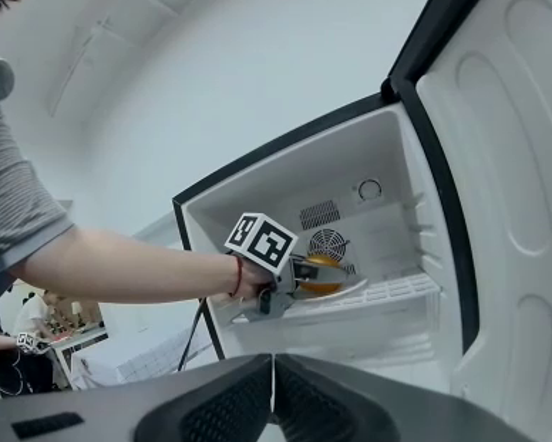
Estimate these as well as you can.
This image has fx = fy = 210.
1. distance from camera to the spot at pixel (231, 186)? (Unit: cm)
about 35.4 cm
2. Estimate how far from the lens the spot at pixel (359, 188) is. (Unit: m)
about 0.454 m
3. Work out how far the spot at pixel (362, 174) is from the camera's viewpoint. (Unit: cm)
about 44.4 cm
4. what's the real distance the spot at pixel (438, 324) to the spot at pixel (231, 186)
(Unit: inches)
about 16.0 in
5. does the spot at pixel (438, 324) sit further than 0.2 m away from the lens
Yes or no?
yes
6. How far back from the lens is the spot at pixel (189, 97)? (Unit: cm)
about 129.9 cm
